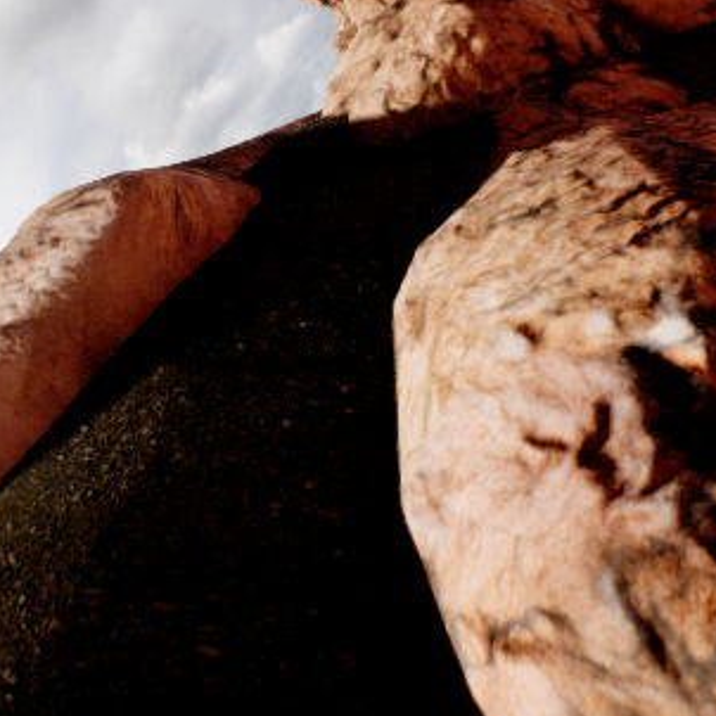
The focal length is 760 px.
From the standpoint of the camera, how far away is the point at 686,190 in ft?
11.7

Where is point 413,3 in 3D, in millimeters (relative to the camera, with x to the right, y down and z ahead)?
(638, -4249, 8765)

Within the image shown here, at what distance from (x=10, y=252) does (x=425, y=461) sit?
214 inches

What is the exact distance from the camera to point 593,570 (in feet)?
9.55

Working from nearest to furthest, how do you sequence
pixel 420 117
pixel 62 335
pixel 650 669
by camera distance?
pixel 650 669 < pixel 62 335 < pixel 420 117

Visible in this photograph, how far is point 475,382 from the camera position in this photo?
3769 millimetres

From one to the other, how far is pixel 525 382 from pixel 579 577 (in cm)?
90

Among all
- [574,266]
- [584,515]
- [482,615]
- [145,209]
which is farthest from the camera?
[145,209]

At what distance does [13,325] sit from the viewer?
19.7 feet

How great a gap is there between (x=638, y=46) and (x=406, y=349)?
5610 mm

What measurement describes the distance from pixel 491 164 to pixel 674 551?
426 centimetres

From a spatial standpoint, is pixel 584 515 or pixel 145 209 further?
pixel 145 209

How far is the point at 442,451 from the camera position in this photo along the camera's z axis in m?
3.70

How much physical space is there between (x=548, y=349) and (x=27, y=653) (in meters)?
2.94

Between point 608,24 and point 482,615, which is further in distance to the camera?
point 608,24

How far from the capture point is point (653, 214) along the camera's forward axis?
351 cm

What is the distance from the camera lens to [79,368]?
5.79 m

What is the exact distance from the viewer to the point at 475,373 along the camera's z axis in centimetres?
380

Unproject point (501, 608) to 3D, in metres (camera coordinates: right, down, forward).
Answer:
(0.52, 0.93, 3.20)

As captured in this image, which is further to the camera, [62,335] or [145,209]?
[145,209]

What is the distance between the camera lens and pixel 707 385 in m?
2.98

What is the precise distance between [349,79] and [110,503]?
20.4 feet

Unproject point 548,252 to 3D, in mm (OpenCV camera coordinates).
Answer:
(896, -541, 3838)
